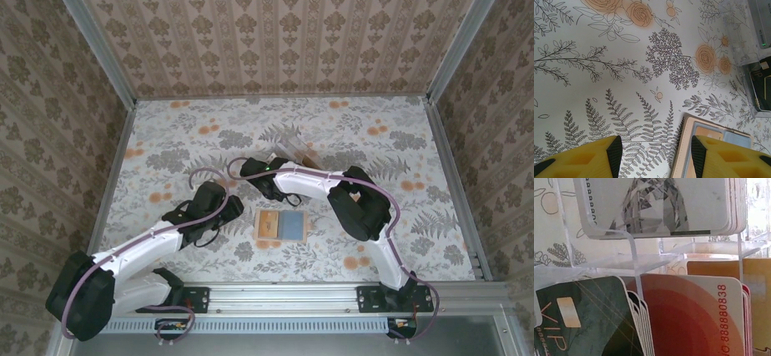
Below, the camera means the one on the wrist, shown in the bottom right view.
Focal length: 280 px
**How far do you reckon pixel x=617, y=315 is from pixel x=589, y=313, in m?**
0.009 m

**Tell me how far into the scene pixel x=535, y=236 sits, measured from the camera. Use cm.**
11.4 cm

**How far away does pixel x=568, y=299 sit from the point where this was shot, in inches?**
3.4 in

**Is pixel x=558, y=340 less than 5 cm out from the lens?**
no

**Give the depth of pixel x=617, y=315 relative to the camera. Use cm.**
8.2 cm

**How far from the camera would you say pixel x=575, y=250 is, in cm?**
12.8 cm

